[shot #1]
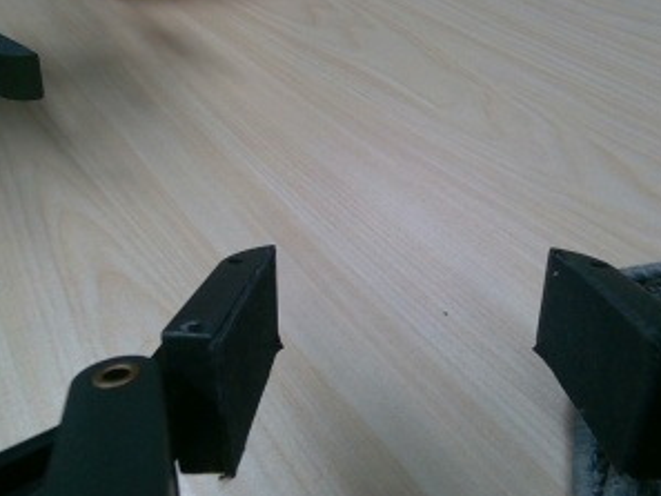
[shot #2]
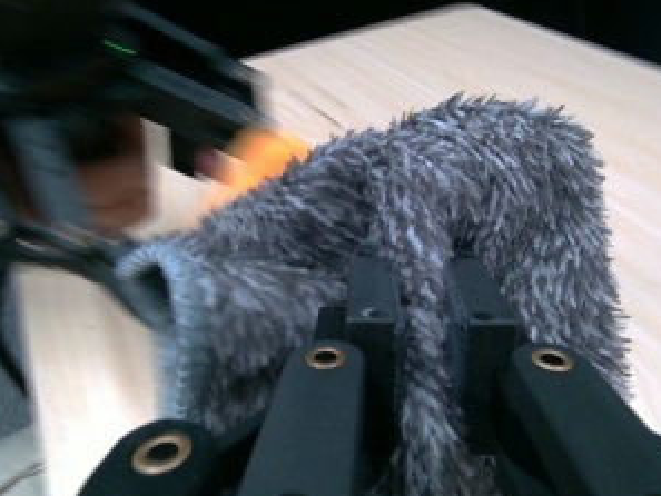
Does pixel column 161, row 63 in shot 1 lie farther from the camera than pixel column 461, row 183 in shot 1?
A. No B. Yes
B
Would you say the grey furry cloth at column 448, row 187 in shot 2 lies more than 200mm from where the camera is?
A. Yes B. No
B
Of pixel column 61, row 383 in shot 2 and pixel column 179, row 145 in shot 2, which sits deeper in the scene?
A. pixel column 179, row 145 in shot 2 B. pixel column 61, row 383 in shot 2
B
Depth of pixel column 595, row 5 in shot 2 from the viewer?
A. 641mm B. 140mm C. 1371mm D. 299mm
C
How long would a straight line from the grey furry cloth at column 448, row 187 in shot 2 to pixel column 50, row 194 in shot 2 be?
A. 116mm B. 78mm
A
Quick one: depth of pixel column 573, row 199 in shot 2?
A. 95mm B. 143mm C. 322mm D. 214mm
A
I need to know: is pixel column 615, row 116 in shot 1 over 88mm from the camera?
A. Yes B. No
A
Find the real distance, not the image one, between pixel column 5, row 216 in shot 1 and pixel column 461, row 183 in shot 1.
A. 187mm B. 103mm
A
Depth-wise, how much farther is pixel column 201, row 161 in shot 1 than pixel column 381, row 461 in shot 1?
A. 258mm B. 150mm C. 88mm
C
